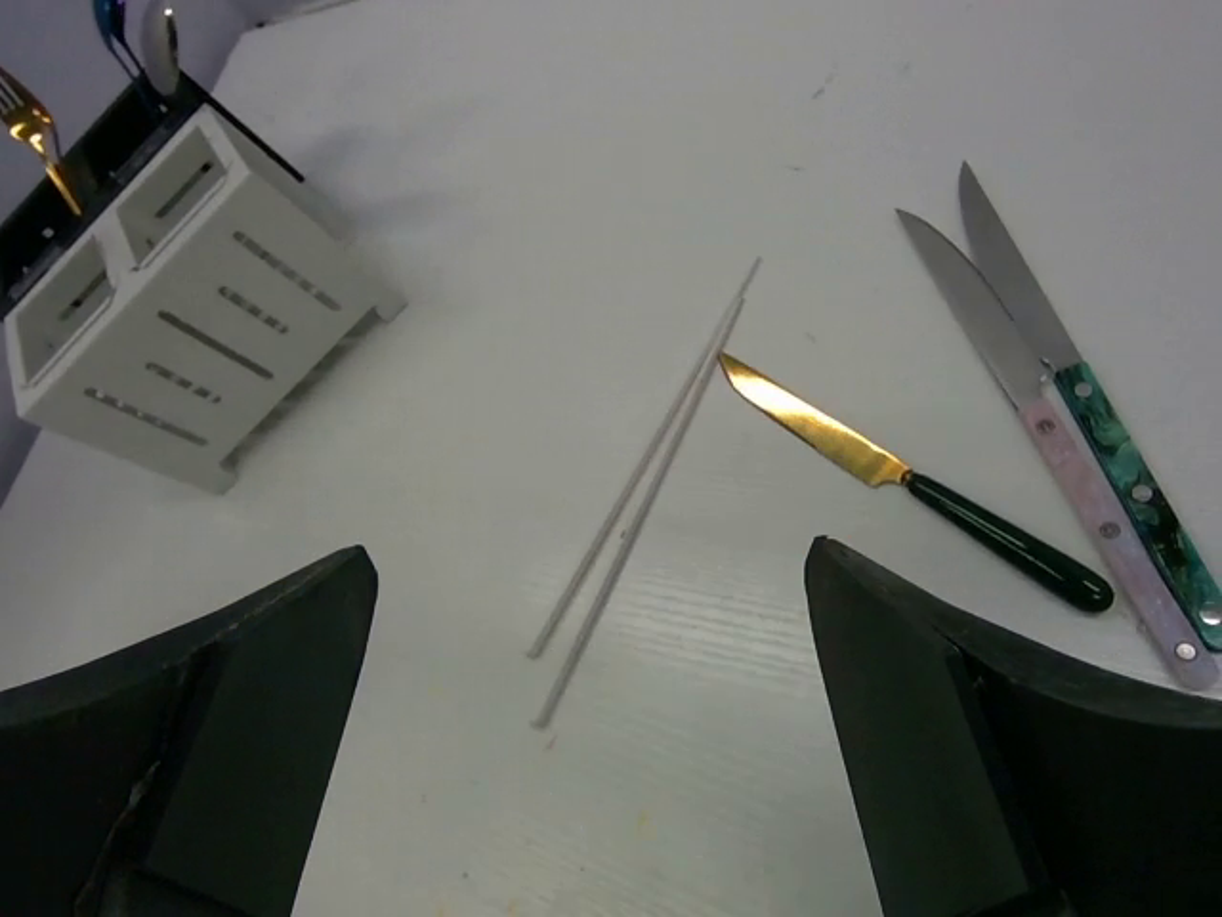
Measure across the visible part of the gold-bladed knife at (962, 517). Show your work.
True span ≈ 18.4 cm
Edge pixels: (727, 377), (1110, 605)
Apparent span = sqrt((1110 - 727)^2 + (605 - 377)^2) = 446 px
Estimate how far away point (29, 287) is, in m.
0.468
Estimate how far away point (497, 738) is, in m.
0.356
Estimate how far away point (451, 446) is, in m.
0.437
